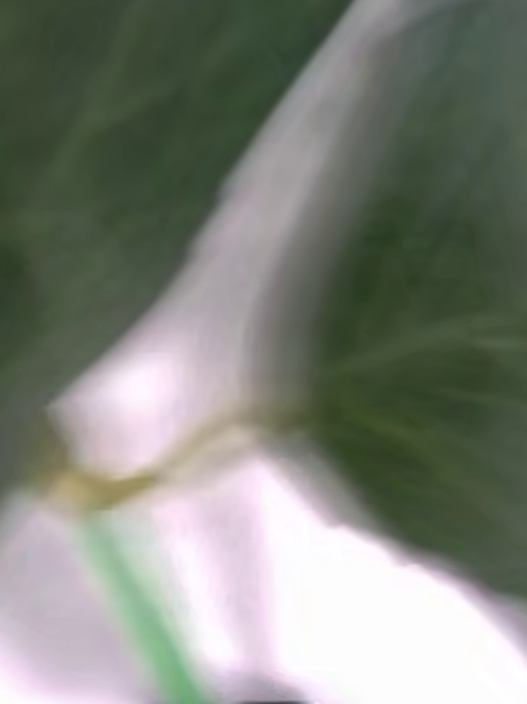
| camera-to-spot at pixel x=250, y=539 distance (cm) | 8.8 |
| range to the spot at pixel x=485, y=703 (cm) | 9.4 |
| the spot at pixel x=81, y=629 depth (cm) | 9.1 |
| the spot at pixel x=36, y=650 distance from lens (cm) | 9.3 |
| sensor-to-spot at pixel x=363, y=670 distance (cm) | 9.3 |
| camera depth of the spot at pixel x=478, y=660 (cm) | 9.2 |
